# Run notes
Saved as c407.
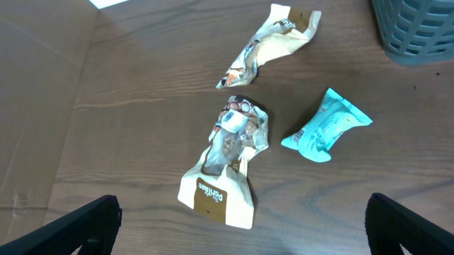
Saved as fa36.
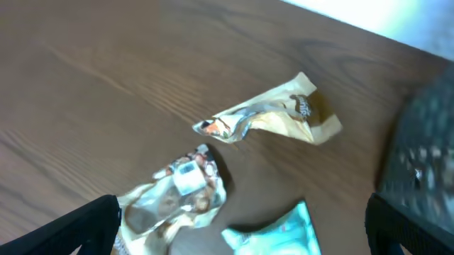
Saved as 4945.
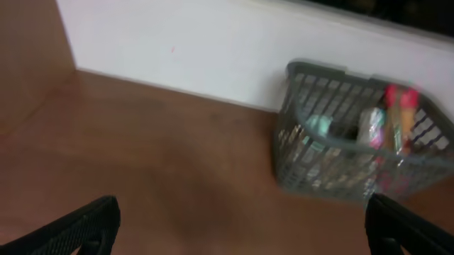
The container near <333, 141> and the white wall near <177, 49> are 56.9cm apart.
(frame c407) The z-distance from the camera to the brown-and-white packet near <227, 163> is 38.8cm.
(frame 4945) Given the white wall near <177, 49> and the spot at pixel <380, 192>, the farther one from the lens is the white wall near <177, 49>.
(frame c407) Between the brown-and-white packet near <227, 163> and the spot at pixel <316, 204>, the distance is 15.5cm.
